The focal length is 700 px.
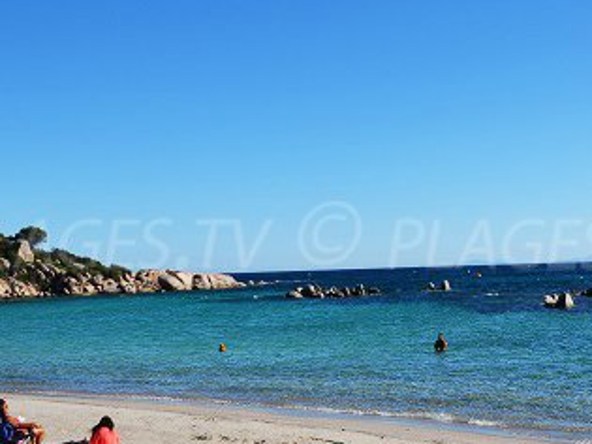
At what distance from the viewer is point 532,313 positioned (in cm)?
5476

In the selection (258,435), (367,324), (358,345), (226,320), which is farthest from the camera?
(226,320)

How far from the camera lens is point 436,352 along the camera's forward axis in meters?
33.2

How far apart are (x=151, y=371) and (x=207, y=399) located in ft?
27.9

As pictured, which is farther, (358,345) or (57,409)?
(358,345)

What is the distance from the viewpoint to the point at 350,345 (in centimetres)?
3779

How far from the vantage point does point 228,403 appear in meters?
23.2

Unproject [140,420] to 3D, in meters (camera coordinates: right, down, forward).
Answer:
(-4.20, 5.42, 19.43)

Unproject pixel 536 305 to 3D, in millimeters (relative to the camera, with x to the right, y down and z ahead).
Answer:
(22373, 7789, 63101)

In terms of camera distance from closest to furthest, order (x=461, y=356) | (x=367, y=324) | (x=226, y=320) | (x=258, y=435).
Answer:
(x=258, y=435), (x=461, y=356), (x=367, y=324), (x=226, y=320)

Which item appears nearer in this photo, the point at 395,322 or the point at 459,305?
the point at 395,322

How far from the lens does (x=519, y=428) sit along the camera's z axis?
56.4ft

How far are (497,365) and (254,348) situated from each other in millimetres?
15264

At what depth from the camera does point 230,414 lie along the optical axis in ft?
68.2

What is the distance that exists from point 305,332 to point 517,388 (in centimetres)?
2555

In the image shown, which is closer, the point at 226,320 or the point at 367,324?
the point at 367,324

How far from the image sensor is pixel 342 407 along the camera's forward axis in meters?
21.5

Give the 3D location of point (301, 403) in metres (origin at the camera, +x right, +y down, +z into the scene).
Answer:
(0.19, 5.90, 22.58)

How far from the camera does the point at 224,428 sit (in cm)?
1819

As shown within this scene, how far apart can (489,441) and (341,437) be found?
11.6ft

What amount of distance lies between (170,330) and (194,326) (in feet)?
9.89

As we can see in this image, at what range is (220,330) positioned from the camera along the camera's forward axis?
5189 centimetres

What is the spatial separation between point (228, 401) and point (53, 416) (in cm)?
569
